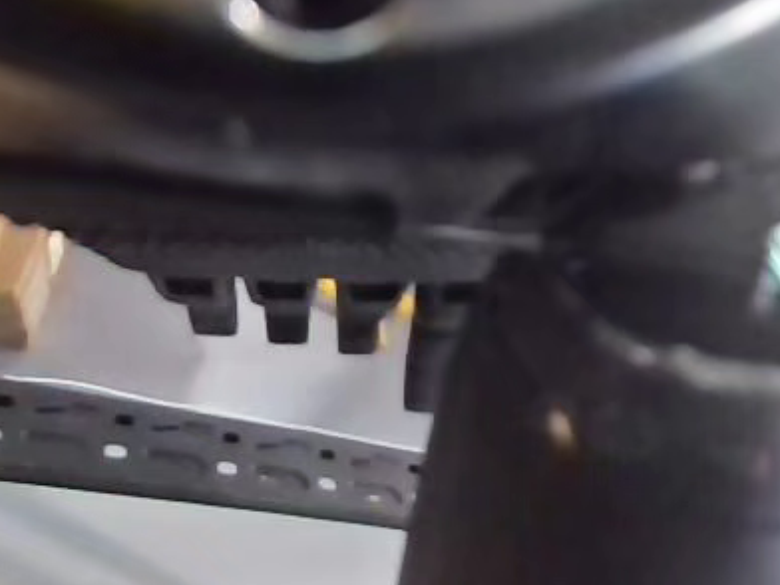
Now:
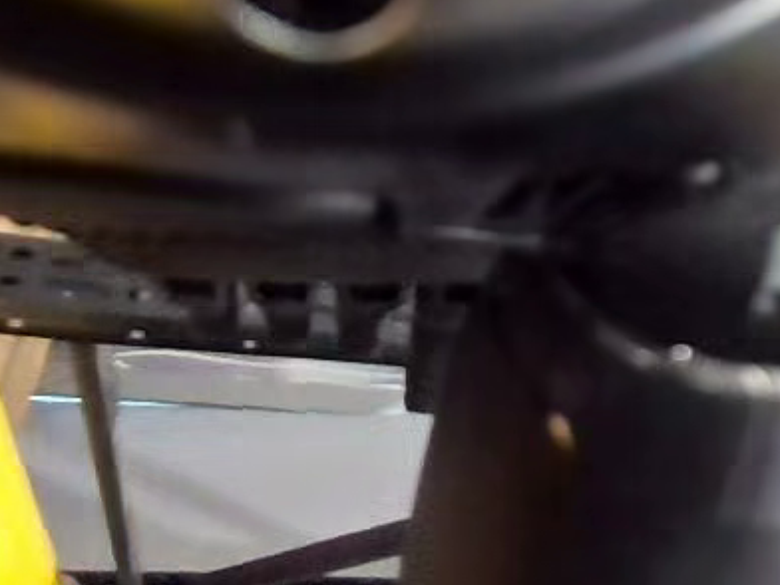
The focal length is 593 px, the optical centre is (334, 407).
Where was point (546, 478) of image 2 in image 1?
on the gripper
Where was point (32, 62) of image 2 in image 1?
on the gripper
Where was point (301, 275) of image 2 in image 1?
on the gripper
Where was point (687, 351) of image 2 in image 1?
on the gripper
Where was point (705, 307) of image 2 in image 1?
on the gripper
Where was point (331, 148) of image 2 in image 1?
on the gripper
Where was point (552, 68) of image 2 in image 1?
on the gripper
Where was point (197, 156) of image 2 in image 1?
on the gripper
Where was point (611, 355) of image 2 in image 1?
on the gripper
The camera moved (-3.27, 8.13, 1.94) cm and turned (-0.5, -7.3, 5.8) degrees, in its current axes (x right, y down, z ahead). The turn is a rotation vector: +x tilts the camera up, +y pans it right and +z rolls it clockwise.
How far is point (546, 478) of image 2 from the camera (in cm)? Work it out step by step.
In image 1: it moves with the camera, so can't triangulate
Estimated depth: about 5.1 cm
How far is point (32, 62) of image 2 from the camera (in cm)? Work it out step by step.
In image 1: it moves with the camera, so can't triangulate
Estimated depth: about 4.4 cm
